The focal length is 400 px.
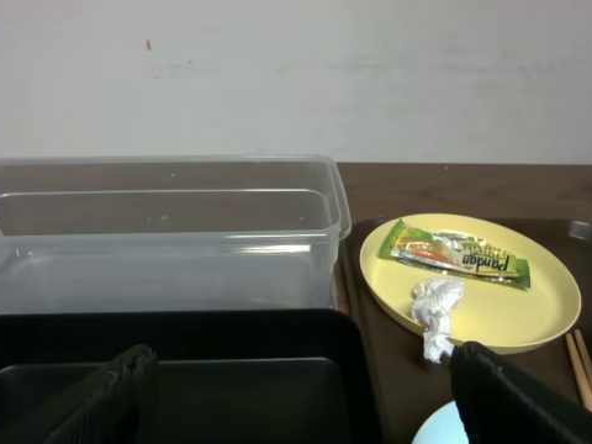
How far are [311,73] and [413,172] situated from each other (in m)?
0.20

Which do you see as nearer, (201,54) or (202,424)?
(202,424)

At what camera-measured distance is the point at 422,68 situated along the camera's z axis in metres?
0.54

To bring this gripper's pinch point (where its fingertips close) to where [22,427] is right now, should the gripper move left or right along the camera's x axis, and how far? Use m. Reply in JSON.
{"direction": "left", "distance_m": 0.043}

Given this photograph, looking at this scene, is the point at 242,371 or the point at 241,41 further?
the point at 241,41

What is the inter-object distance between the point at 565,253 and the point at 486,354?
41.0 cm

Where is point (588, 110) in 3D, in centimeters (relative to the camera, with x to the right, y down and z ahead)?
(42.8, -16.3, 57.3)

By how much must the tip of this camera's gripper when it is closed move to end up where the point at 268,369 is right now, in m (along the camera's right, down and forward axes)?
(-0.021, 0.072, 0.193)

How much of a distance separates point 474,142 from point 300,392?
48.3 cm

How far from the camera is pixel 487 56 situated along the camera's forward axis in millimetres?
534

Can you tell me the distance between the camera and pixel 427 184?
0.55 metres

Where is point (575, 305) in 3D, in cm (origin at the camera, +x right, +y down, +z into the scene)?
(22.7, 6.8, 31.8)

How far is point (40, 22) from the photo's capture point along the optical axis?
0.51m

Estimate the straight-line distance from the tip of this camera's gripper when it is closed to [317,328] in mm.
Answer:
200

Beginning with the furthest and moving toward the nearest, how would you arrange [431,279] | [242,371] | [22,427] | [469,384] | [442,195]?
[442,195] → [431,279] → [242,371] → [469,384] → [22,427]

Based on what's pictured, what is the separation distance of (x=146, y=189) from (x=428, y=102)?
0.40 m

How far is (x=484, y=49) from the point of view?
0.53m

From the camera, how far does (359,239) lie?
1.396ft

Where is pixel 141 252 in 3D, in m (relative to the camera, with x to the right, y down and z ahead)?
(-0.101, 0.020, 0.264)

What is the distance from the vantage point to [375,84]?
21.76 inches

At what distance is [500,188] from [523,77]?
160 millimetres

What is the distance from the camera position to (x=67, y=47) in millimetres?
525

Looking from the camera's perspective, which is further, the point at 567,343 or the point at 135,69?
the point at 135,69

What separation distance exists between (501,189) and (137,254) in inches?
18.67

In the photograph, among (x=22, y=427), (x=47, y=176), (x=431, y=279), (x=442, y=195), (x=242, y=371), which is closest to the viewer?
(x=22, y=427)

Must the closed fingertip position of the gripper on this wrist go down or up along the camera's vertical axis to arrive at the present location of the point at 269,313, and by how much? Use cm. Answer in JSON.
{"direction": "down", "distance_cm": 3.1}

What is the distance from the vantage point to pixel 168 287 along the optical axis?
292mm
